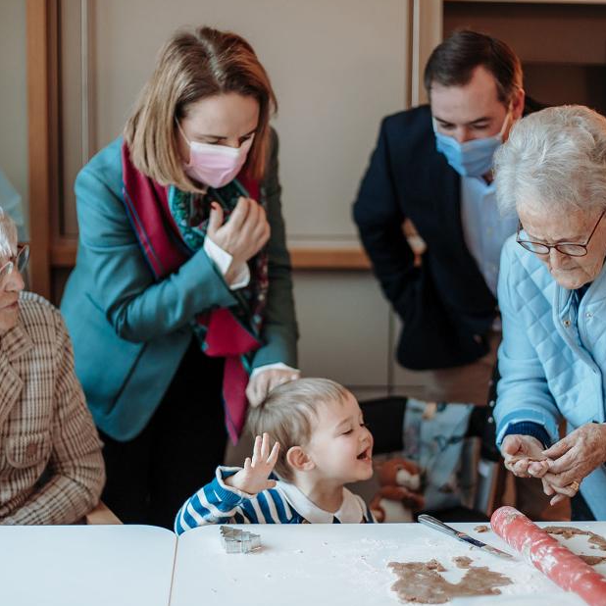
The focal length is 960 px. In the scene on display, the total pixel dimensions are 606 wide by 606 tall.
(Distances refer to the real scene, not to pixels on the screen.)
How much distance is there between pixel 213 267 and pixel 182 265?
115 millimetres

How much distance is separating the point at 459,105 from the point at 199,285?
74 cm

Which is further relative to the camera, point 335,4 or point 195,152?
point 335,4

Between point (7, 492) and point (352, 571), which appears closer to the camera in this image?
point (352, 571)

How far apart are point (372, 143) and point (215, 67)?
110 centimetres

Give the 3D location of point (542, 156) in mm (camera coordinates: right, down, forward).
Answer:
(395, -242, 1588)

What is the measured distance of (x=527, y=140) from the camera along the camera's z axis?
5.33ft

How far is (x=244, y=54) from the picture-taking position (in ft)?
6.66

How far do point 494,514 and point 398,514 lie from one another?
3.81 feet

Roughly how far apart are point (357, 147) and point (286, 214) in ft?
1.00

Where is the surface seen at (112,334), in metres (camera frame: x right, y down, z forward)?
(-0.44, 0.07, 2.22)

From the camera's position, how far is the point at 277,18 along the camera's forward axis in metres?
2.91

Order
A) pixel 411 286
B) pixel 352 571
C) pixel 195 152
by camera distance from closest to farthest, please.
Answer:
pixel 352 571 < pixel 195 152 < pixel 411 286

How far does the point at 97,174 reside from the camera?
2121mm

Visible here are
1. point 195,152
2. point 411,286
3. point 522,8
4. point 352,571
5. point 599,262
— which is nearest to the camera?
point 352,571

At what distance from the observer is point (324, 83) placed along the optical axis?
296cm

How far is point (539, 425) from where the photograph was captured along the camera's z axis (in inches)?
70.2

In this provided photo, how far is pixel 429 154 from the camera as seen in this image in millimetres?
2491

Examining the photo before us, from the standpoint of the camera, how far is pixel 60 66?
9.39 feet

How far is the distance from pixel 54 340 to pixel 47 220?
1.02 meters

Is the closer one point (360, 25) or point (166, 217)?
point (166, 217)

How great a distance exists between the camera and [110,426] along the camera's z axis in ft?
7.27

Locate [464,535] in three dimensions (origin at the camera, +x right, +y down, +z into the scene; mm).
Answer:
(251, 362, 1497)
